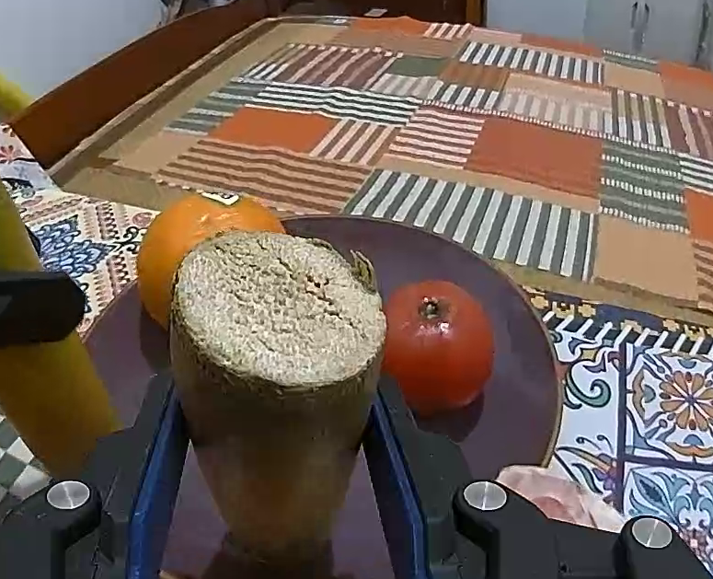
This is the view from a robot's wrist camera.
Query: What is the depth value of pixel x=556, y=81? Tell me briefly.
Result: 92.7 cm.
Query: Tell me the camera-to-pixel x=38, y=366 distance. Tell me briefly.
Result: Close to 13.6 cm.
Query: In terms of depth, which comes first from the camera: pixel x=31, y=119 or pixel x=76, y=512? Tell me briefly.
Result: It's pixel x=76, y=512.
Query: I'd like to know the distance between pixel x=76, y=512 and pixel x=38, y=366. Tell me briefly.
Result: Looks like 8.1 cm.
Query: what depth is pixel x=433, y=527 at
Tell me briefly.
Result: I'd say 7.7 cm.
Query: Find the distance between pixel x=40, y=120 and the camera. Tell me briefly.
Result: Around 72.1 cm.
